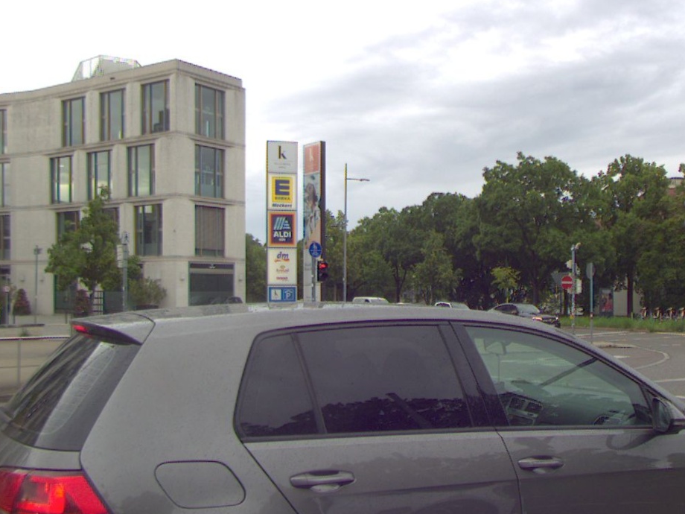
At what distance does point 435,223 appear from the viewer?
73.8 metres

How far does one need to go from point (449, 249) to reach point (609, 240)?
47.0ft

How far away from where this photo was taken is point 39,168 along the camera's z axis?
5634 cm

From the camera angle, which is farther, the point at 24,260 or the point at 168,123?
the point at 24,260

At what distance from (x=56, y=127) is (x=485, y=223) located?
34.0 metres

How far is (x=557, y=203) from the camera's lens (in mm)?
62159

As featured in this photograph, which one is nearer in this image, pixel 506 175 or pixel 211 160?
pixel 211 160

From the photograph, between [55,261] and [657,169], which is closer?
[55,261]

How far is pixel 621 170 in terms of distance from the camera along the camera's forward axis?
69.4 metres

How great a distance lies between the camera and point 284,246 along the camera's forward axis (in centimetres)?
3968

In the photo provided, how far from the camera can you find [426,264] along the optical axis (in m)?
59.7

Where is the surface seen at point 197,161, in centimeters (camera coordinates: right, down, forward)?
(-985, -622, 5087)

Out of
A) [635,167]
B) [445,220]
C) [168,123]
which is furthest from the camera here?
[635,167]

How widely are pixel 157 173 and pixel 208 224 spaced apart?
4.82 meters

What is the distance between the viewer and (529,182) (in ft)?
206

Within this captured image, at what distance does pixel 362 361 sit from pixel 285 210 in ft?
120

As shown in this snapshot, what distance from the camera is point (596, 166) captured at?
7315 cm

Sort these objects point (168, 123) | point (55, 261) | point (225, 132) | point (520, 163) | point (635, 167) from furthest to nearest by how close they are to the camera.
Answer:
point (635, 167) → point (520, 163) → point (225, 132) → point (168, 123) → point (55, 261)

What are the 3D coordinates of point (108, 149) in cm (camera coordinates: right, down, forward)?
(-1630, -719, 5227)

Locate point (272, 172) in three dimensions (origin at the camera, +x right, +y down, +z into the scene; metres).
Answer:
(-3.66, -4.32, 39.66)

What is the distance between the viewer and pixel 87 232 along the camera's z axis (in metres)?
21.5

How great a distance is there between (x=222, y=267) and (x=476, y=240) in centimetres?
2160

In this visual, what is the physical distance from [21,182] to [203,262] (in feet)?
56.8
